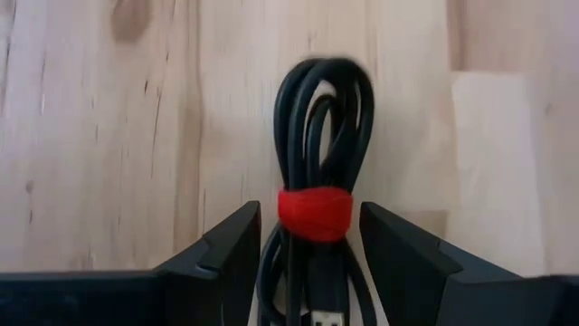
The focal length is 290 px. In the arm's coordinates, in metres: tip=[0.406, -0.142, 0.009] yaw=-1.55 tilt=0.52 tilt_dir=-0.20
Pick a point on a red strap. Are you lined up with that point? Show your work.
Red strap: at (314, 208)
Where the gripper would land: (318, 216)
Error right in the image ≈ -0.006 m
Error up in the image ≈ 0.003 m
Image right, in the arm's axes = (cos(yaw), sin(yaw)) = (cos(-1.55), sin(-1.55)) = (0.021, -1.000)
Image up, in the arm's axes = (-sin(yaw), cos(yaw)) = (1.000, 0.021)
Move = error right × image right + error up × image up = -0.006 × (0.021, -1.000) + 0.003 × (1.000, 0.021) = (0.003, 0.006) m
Goal = tip + move = (0.406, -0.142) + (0.003, 0.006) = (0.409, -0.136) m
Length of the move = √(0.003² + 0.006²) = 0.007 m
Lined up (within 0.02 m)? 0.007 < 0.02, so yes
